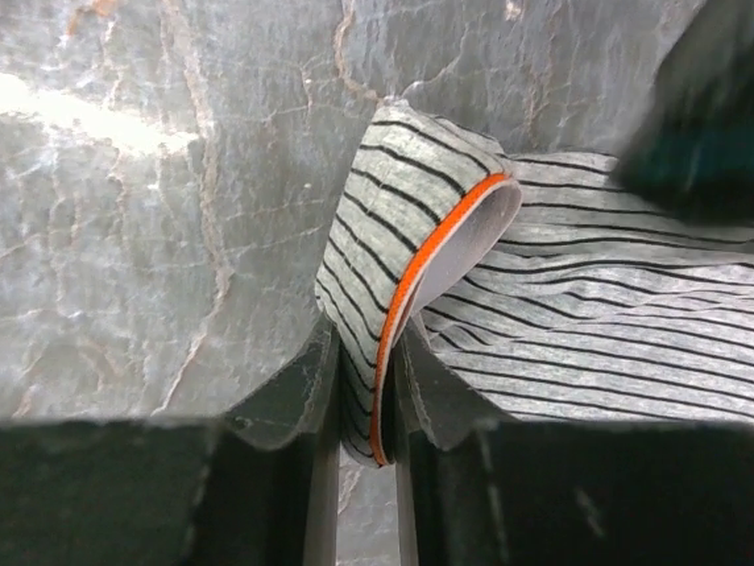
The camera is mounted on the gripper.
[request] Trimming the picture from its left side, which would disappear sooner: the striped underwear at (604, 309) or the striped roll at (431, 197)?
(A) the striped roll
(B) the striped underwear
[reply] A
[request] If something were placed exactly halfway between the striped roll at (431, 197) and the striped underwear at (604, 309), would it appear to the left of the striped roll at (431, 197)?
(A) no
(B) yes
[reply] A
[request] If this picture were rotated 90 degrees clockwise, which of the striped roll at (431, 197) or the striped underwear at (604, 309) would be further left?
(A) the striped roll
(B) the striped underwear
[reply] B
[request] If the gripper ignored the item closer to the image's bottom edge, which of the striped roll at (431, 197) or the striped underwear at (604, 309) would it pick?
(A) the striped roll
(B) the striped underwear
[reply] A
